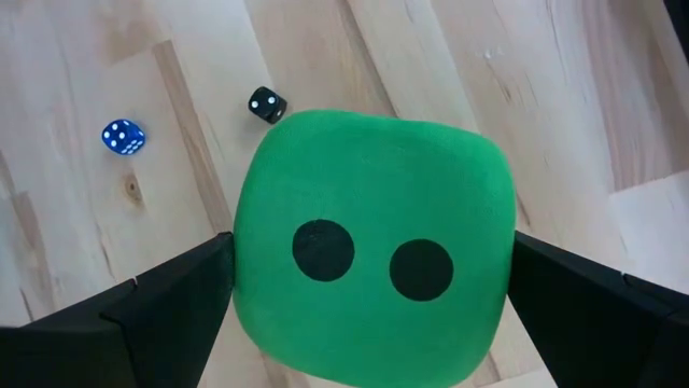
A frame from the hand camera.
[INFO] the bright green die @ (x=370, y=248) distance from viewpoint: 3in.
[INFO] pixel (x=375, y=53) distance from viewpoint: 7in.
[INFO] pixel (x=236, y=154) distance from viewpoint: 7in.
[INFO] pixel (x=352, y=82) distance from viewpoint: 7in.
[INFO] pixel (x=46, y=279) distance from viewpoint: 7in.
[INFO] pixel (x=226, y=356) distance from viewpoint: 7in.
